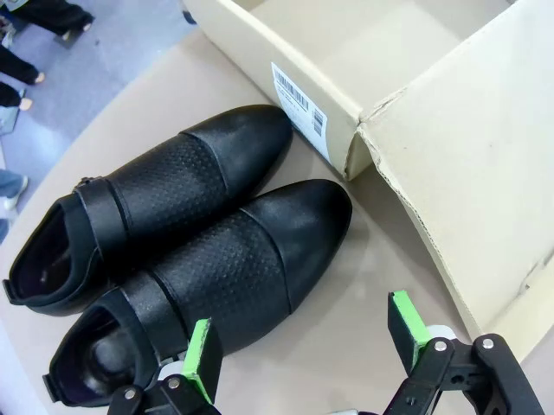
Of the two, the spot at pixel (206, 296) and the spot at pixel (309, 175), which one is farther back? spot at pixel (309, 175)
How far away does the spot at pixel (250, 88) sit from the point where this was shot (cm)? 27.8
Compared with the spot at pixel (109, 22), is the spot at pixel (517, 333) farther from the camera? no
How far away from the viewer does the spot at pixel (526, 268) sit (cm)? 20.1
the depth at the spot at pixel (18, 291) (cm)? 18.8
